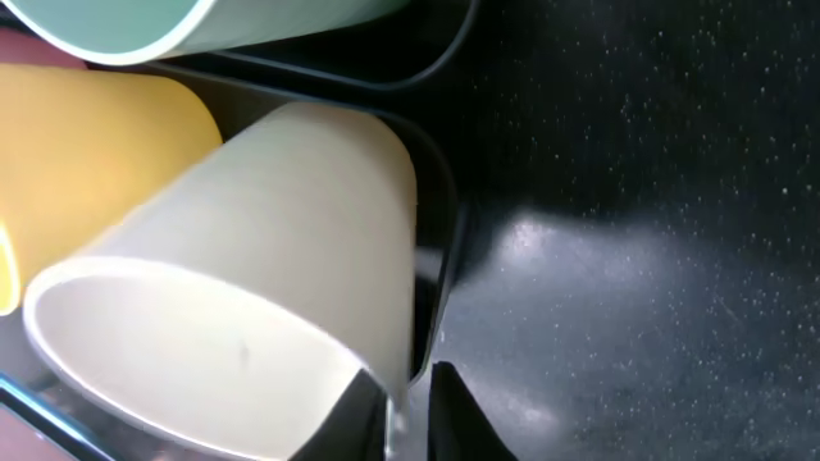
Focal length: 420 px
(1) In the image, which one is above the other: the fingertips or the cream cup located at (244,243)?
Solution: the cream cup located at (244,243)
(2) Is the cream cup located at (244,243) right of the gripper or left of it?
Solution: left
